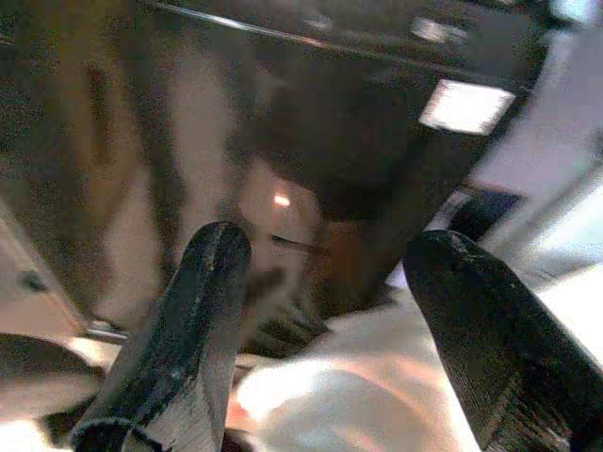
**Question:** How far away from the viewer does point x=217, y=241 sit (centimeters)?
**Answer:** 8.3 centimeters

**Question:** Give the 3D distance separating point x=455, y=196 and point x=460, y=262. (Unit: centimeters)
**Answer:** 34.8 centimeters

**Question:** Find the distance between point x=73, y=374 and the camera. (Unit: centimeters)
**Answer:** 44.8 centimeters

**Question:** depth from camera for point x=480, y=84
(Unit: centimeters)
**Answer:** 30.5 centimeters

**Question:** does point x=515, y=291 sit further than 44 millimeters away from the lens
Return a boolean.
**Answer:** true

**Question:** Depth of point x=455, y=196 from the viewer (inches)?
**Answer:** 15.8 inches

